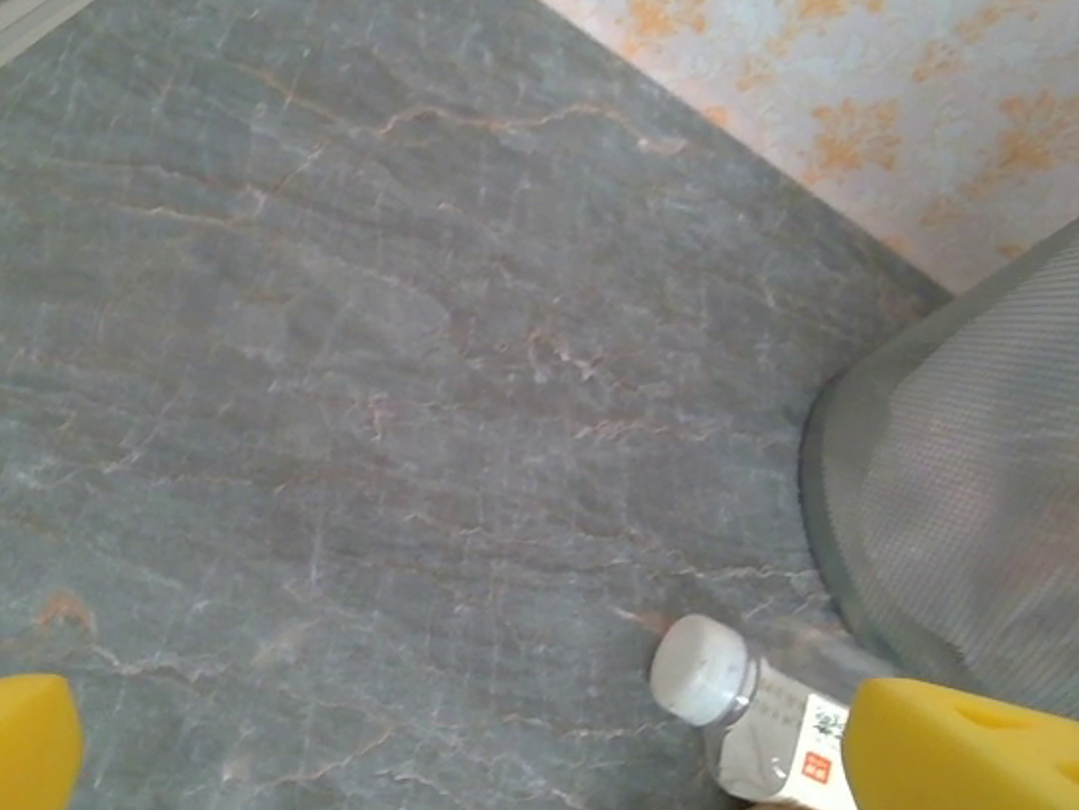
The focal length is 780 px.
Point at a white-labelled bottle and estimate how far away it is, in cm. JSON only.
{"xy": [771, 730], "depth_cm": 29.2}
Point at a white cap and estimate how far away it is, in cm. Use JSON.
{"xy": [702, 653], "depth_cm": 29.4}
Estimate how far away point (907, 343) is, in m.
0.39
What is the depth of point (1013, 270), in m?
0.34
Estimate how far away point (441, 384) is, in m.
0.35
